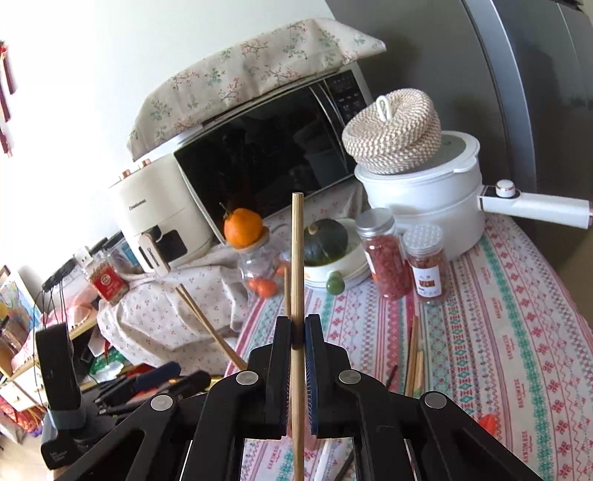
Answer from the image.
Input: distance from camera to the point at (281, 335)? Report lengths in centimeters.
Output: 10.6 cm
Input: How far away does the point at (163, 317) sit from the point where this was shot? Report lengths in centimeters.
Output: 67.8 cm
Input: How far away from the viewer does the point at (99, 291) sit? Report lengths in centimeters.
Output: 64.9 cm
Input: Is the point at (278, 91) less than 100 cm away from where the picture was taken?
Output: Yes
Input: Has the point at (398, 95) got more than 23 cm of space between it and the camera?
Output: Yes
